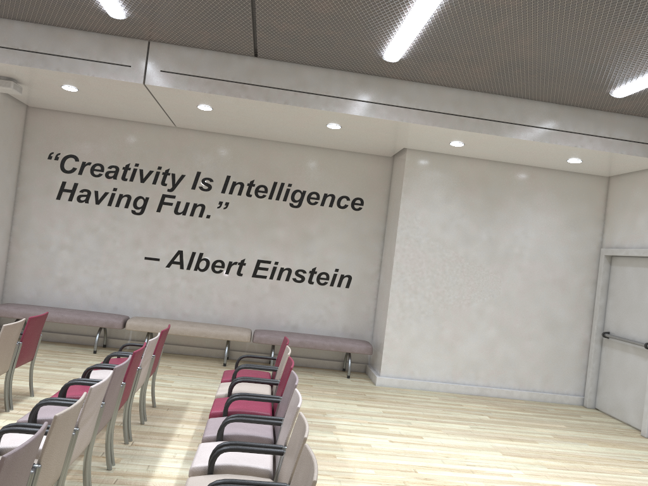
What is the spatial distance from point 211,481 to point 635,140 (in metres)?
6.52

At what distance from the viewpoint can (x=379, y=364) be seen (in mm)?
8376

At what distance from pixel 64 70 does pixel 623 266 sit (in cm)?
780

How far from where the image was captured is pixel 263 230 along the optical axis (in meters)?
8.91

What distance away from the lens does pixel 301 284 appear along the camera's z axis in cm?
898

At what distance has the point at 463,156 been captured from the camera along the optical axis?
8382 mm

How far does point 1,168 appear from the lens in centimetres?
799

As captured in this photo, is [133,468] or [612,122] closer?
[133,468]

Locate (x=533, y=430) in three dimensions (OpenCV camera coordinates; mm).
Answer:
(2530, 2263, 6789)

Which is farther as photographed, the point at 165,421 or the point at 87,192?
the point at 87,192

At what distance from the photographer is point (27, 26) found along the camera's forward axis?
6.28 m

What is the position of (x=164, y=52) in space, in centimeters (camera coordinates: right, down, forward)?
(-182, -219, 643)

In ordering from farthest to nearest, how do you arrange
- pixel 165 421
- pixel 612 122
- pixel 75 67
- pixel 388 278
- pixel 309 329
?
1. pixel 309 329
2. pixel 388 278
3. pixel 612 122
4. pixel 75 67
5. pixel 165 421

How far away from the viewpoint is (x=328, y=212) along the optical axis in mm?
9025

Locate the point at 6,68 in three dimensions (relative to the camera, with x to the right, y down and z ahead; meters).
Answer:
(-3.65, -2.01, 6.43)

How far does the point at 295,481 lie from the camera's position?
270 cm

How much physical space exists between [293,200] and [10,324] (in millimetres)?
4847

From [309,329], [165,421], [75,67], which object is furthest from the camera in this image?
[309,329]

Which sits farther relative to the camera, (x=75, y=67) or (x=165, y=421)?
(x=75, y=67)

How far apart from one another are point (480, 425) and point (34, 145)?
7.52 metres

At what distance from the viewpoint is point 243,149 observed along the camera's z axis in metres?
8.89

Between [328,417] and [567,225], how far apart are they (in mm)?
4824

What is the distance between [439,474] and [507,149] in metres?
4.41
